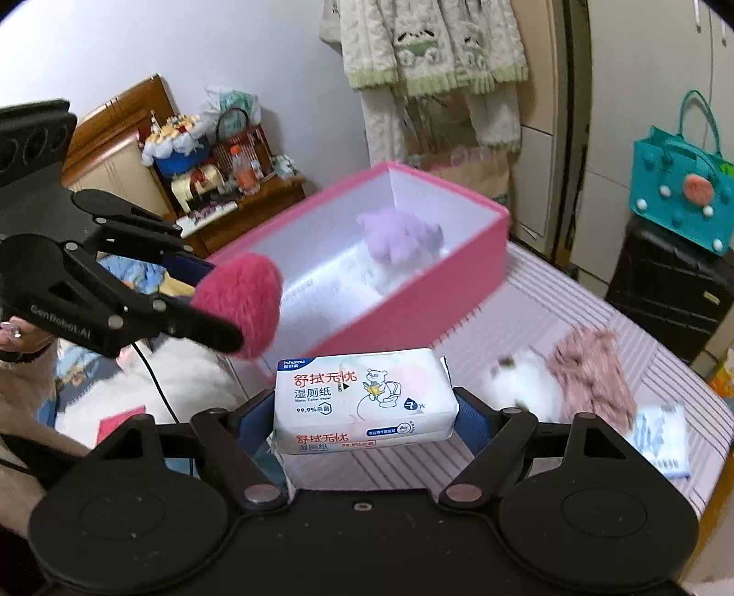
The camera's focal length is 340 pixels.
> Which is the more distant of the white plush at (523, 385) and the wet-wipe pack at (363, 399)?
the white plush
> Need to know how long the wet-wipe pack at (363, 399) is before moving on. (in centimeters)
7.5 cm
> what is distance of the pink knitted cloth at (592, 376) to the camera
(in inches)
9.1 in
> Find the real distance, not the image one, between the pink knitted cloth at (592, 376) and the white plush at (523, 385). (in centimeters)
6.8 cm
